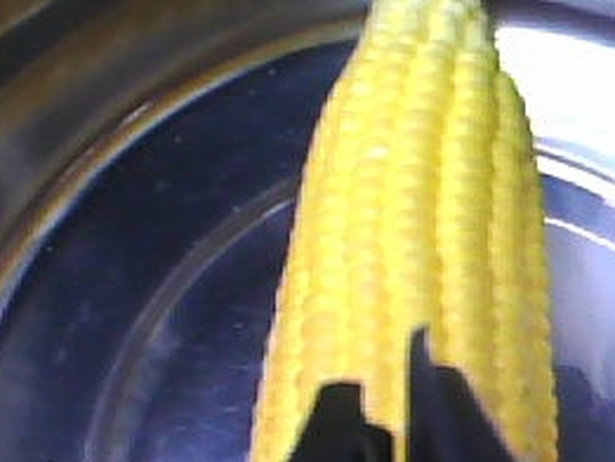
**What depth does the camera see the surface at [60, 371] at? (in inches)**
The depth is 9.2 in.

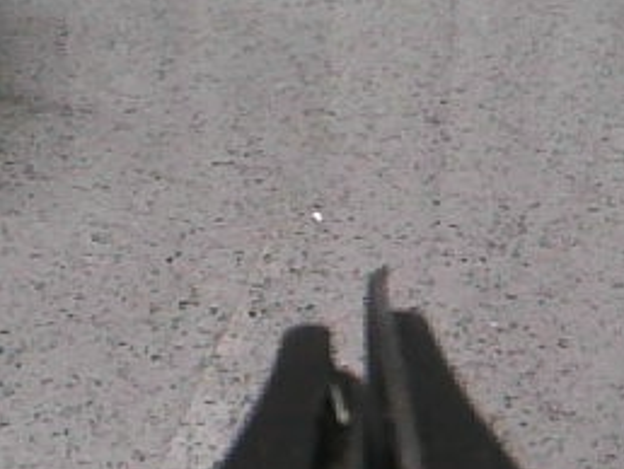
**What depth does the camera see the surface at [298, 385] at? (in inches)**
The depth is 3.9 in.

